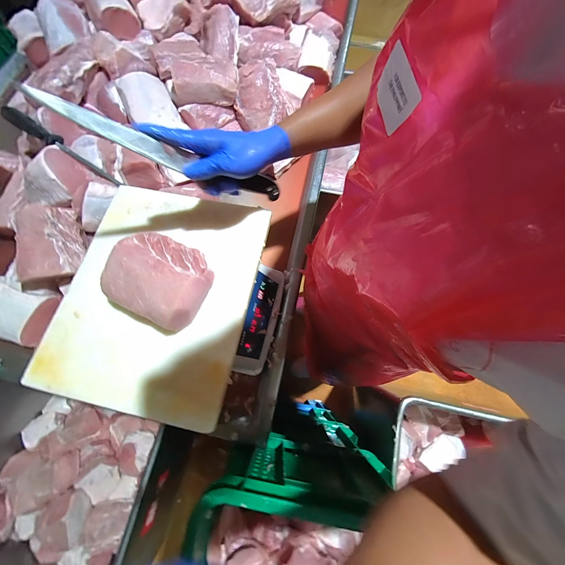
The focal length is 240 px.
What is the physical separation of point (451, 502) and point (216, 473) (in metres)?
1.348

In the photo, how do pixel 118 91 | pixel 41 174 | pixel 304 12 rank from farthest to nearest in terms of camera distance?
pixel 304 12 → pixel 118 91 → pixel 41 174

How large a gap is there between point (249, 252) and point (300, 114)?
220 mm

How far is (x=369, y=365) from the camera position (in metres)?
0.398

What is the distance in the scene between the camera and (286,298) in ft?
1.826

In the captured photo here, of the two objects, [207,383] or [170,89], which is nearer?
[207,383]

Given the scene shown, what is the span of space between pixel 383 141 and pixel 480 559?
0.344 metres

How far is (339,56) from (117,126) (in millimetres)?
900

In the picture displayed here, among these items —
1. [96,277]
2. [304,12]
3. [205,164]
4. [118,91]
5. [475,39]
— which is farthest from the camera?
[304,12]

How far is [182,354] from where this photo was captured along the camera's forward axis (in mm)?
366

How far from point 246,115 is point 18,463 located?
4.787 feet

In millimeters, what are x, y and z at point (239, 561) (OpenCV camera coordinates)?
(-67, 432, 371)

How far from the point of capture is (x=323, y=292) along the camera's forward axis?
0.351m

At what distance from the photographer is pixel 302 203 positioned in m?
0.650

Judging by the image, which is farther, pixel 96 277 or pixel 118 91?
pixel 118 91

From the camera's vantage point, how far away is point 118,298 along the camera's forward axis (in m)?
0.357

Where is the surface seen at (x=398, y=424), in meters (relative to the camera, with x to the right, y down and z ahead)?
(0.293, 0.358, 0.604)

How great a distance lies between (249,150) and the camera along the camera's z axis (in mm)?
324

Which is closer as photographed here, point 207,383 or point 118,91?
point 207,383

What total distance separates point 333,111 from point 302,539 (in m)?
0.658

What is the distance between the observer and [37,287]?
537mm

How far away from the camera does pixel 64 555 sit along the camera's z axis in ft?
2.541

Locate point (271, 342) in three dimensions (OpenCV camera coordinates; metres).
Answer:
(-0.024, 0.128, 0.515)
